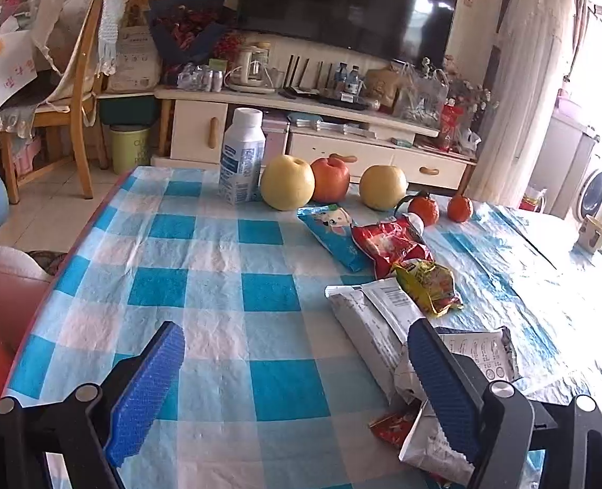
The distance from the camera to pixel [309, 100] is 1.49 m.
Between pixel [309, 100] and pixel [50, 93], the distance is 1.22 m.
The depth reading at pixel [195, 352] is 0.24 m.
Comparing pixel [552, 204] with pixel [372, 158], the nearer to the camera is pixel [372, 158].
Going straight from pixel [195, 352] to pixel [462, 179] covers 1.98 m.
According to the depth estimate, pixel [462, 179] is 1.82 m from the camera.
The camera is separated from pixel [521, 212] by 0.73 m.
